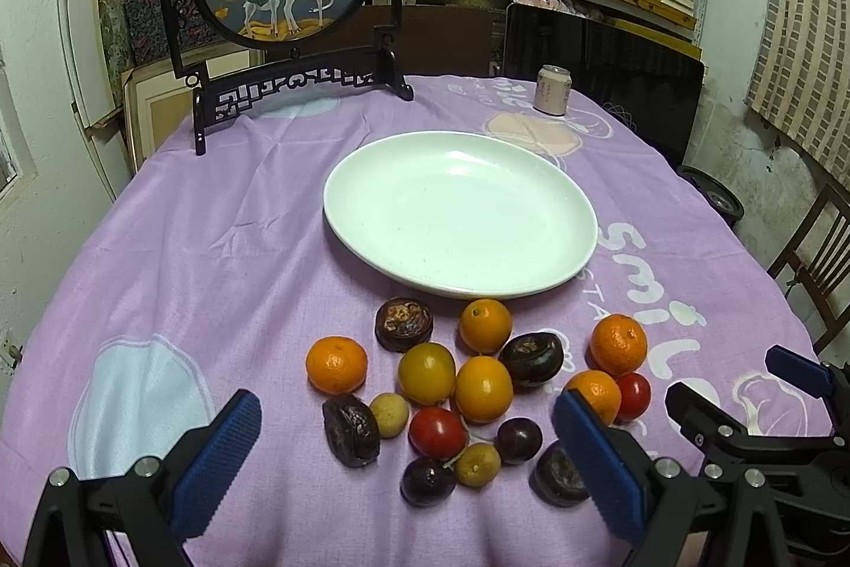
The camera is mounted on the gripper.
- Could a parallel gripper set to 80 mm close around one of the fruits? Reply YES or NO.
- YES
- Of the fruits and the white plate, which lies nearer to the camera? Tell me briefly.
- The fruits are nearer the lens.
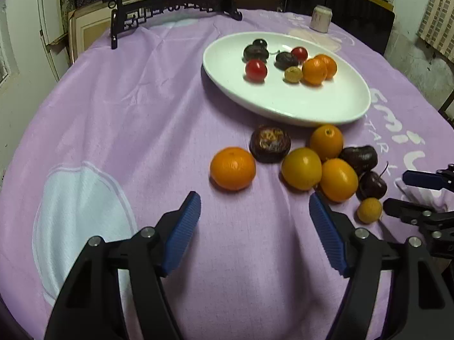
- Could a parallel gripper set to 27 mm close around the lone orange mandarin? Reply YES or NO.
- NO
- Of the lone orange mandarin and the dark carved stand, which lies nearer to the camera? Tell me briefly.
- The lone orange mandarin is nearer the lens.
